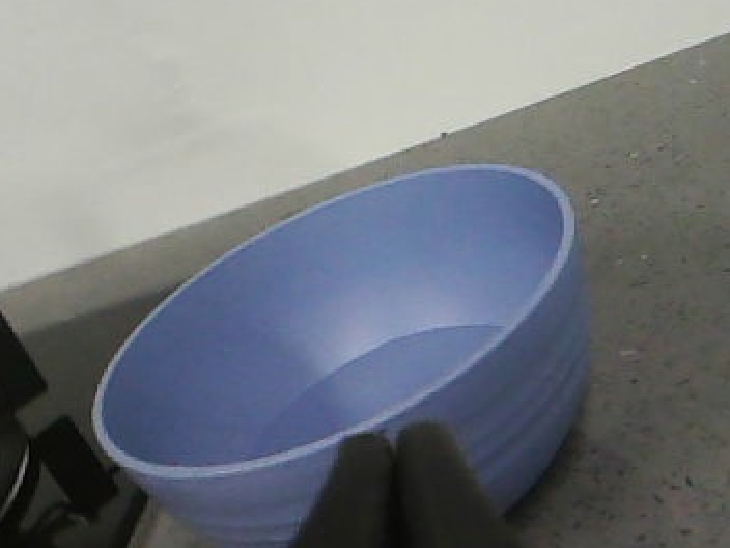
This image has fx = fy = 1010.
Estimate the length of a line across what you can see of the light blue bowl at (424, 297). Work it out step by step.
Physical size ≈ 13.5 cm
Edges: (94, 423), (585, 312)
Size in pixels = √((585 - 94)² + (423 - 312)²) = 503 px
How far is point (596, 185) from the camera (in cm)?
45.7
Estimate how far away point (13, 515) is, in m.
0.392
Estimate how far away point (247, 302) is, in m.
0.356
